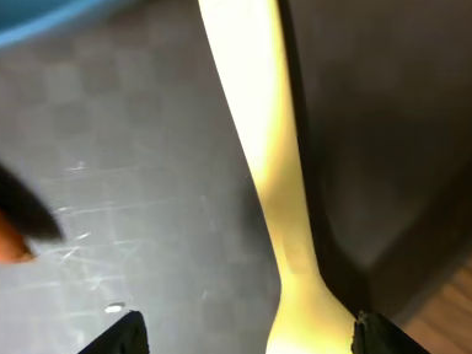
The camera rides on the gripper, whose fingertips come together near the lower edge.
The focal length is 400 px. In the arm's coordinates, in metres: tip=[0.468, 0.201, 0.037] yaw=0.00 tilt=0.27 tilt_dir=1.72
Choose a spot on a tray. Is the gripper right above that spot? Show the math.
Tray: at (137, 262)
Where the gripper would land: (248, 281)
Error right in the image: about -0.038 m
Error up in the image: about 0.006 m
Image right, in the arm's axes = (cos(yaw), sin(yaw)) = (cos(0.00), sin(0.00)) = (1.000, 0.000)
Image up, in the arm's axes = (-sin(yaw), cos(yaw)) = (0.000, 1.000)
Move = error right * image right + error up * image up = -0.038 * (1.000, 0.000) + 0.006 * (0.000, 1.000) = (-0.038, 0.006) m
New position = tip + move = (0.468, 0.201) + (-0.038, 0.006) = (0.430, 0.207) m
Length of the move = sqrt((-0.038)^2 + 0.006^2) = 0.038 m
Lined up (within 0.02 m)? 0.038 >= 0.02, so no
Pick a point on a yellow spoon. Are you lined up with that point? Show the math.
Yellow spoon: at (253, 139)
Where the gripper would land: (248, 281)
Error right in the image: about 0.002 m
Error up in the image: about 0.048 m
Image right, in the arm's axes = (cos(yaw), sin(yaw)) = (cos(0.00), sin(0.00)) = (1.000, 0.000)
Image up, in the arm's axes = (-sin(yaw), cos(yaw)) = (0.000, 1.000)
Move = error right * image right + error up * image up = 0.002 * (1.000, 0.000) + 0.048 * (0.000, 1.000) = (0.002, 0.048) m
New position = tip + move = (0.468, 0.201) + (0.002, 0.048) = (0.470, 0.249) m
Length of the move = sqrt(0.002^2 + 0.048^2) = 0.048 m
Lined up (within 0.02 m)? 0.048 >= 0.02, so no
